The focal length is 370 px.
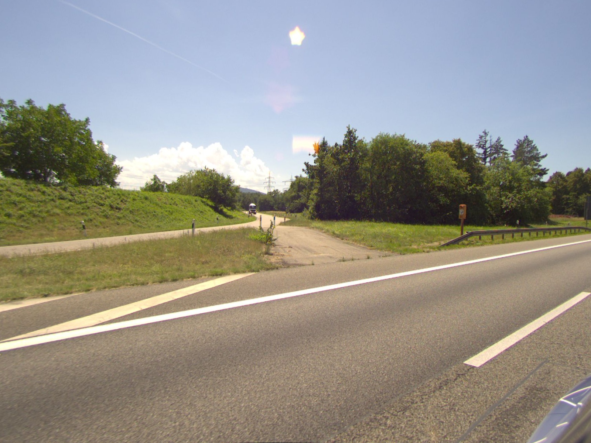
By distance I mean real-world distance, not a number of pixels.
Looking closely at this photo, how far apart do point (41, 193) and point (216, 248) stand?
1962cm

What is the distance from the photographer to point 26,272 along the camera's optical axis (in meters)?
9.08

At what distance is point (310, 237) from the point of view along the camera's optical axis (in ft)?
69.1

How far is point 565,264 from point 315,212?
3372 centimetres

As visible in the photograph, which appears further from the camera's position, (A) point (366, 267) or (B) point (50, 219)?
(B) point (50, 219)

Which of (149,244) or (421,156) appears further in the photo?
(421,156)

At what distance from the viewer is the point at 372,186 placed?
4374 cm

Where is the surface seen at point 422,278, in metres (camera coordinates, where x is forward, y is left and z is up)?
(9.05, -3.06, -1.32)

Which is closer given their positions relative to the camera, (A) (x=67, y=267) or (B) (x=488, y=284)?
(B) (x=488, y=284)

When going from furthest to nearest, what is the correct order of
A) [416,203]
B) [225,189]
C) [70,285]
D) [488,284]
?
[225,189] → [416,203] → [488,284] → [70,285]

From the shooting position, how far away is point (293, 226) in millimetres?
30335

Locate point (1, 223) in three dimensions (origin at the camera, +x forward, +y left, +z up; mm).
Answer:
(20303, 16947, -118)

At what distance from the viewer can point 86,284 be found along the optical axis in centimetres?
741

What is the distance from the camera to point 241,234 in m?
17.9

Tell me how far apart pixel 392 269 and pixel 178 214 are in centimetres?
3162

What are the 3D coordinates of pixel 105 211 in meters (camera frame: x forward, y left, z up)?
(28.31, 15.08, 0.76)

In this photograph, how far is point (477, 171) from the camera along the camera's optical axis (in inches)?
1790

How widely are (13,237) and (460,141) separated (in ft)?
150

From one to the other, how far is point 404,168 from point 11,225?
3694 cm

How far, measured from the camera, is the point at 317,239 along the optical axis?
793 inches

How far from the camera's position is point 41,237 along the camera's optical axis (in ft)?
68.5

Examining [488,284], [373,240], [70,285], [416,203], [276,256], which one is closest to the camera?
[70,285]

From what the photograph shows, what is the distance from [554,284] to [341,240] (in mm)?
12132
